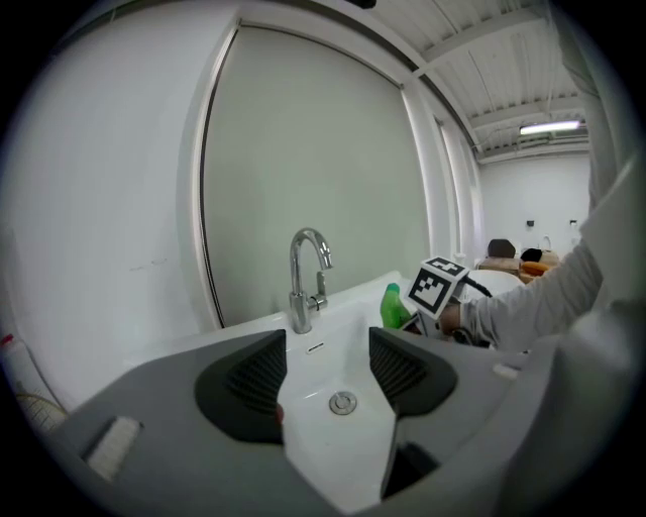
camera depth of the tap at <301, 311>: 0.362 metres
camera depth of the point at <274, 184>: 0.512 metres
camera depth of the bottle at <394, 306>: 0.281 metres
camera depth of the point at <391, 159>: 0.852 metres
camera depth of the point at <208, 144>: 0.383 metres
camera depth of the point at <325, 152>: 0.611 metres
